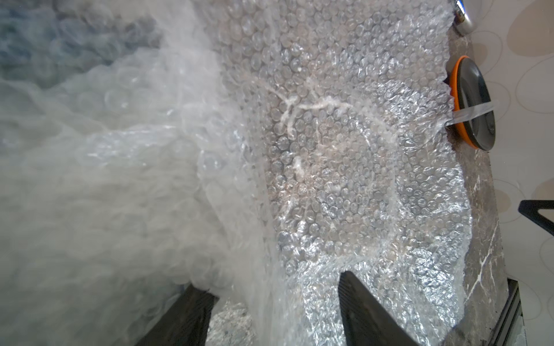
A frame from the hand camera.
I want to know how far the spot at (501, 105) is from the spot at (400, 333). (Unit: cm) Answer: 65.4 cm or so.
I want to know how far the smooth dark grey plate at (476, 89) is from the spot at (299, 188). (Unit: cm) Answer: 42.6 cm or so.
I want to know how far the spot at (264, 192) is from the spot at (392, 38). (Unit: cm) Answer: 18.9 cm or so.
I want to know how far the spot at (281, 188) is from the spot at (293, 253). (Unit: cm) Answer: 4.6 cm or so.
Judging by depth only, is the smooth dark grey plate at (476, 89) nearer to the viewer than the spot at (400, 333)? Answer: No
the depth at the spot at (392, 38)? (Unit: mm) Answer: The camera is 188 mm from the spot at (392, 38).
